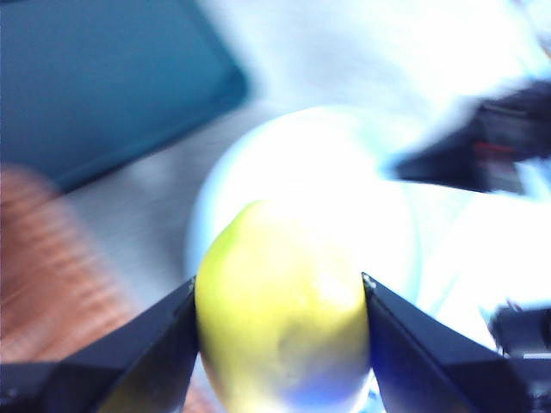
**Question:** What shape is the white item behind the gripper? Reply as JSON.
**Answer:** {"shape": "round"}

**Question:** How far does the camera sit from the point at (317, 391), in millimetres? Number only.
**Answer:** 102

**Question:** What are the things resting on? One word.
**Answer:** Table

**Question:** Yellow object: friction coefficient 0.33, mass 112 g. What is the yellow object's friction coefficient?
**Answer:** The yellow object's friction coefficient is 0.33.

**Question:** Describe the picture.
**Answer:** A blurry, overexposed close-up shows a rounded yellow object between dark gripper fingers, with a round white item, a dark tray-like object and a reddish-brown object behind it.

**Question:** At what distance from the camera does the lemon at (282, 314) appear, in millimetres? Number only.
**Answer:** 98

